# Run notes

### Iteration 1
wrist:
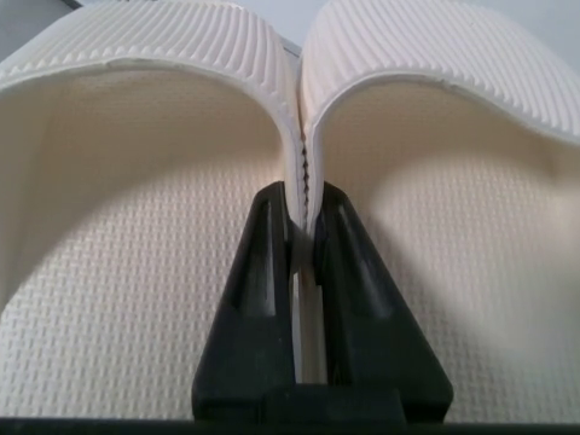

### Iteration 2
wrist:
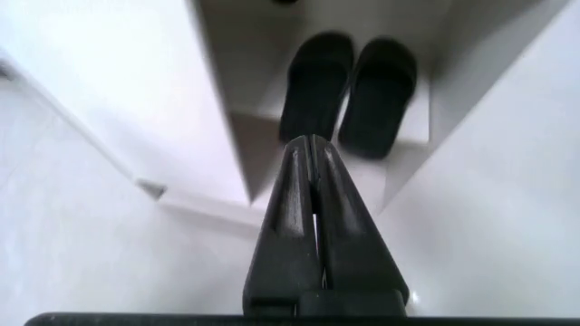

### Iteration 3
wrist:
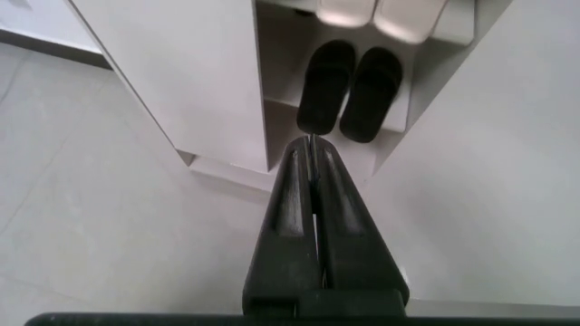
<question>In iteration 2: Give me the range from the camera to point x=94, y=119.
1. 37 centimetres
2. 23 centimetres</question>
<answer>1</answer>
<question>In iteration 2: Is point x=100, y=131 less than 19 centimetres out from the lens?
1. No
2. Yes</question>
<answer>1</answer>
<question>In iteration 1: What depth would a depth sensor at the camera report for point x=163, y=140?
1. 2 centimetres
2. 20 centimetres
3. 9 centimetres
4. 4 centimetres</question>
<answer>2</answer>
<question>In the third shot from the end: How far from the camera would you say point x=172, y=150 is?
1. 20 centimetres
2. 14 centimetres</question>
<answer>1</answer>
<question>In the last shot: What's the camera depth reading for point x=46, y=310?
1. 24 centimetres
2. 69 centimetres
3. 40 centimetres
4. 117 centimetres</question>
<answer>2</answer>
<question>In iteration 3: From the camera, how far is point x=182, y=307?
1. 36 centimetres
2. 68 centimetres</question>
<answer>2</answer>
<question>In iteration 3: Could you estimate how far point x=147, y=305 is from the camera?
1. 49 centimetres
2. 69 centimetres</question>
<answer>2</answer>
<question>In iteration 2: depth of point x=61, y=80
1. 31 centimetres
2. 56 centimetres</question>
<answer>1</answer>
